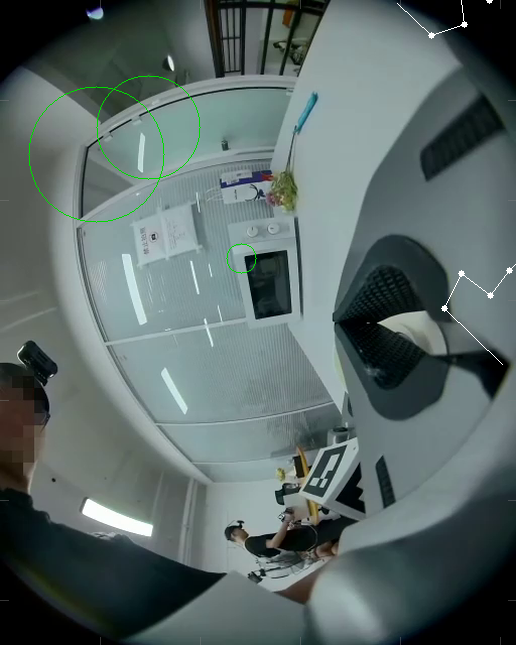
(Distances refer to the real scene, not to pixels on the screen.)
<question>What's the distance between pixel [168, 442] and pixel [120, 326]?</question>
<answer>~1.67 m</answer>
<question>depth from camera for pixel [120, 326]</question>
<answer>~1.00 m</answer>
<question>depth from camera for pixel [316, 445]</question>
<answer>~1.81 m</answer>
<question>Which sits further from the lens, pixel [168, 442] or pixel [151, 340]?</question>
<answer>Pixel [168, 442]</answer>
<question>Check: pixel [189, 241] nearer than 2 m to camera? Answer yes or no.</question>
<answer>Yes</answer>
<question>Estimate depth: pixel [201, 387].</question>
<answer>~1.24 m</answer>
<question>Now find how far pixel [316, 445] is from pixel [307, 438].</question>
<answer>~0.36 m</answer>
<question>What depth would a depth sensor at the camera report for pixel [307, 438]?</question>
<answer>~1.70 m</answer>
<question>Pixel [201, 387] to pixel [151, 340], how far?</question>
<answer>~0.58 m</answer>
